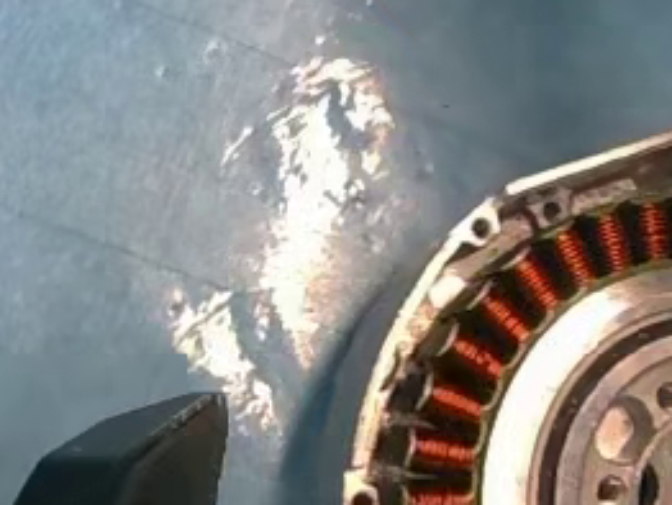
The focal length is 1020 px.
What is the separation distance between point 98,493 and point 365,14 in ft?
0.344

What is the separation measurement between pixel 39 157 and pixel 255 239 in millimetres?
32

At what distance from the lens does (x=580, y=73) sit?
169mm

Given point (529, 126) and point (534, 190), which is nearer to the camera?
point (534, 190)

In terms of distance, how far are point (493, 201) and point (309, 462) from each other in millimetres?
51

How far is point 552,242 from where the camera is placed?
128 millimetres

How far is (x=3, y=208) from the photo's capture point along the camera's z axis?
14.6 centimetres

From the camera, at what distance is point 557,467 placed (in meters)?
0.124

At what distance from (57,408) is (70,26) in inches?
2.15

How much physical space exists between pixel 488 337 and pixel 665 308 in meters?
0.023

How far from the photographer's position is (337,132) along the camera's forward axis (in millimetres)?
158

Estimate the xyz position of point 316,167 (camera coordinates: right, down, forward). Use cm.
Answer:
(-0.3, -1.3, 15.6)

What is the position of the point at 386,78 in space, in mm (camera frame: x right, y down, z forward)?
(8, -27, 161)

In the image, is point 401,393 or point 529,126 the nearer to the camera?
point 401,393

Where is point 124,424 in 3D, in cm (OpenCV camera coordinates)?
(-1.9, 1.6, 9.4)

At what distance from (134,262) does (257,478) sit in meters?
0.035

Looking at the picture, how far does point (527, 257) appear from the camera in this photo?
128 millimetres

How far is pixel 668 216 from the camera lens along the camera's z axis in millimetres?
131

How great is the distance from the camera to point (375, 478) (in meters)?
0.120

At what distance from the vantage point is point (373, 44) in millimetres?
162
